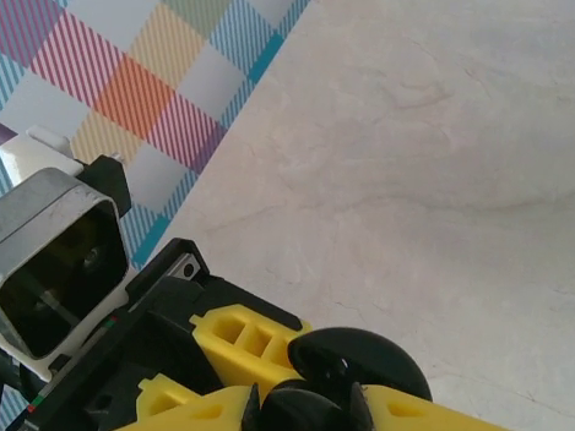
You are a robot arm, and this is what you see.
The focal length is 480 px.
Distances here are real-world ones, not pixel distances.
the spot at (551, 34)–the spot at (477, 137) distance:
11.6 cm
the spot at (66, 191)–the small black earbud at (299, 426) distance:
9.3 cm
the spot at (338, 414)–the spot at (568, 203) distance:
35.4 cm
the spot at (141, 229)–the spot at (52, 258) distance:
66.1 cm
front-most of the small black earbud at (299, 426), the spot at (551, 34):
the small black earbud at (299, 426)
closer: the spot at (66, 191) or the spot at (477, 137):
the spot at (66, 191)
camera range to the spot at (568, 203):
36.6 cm
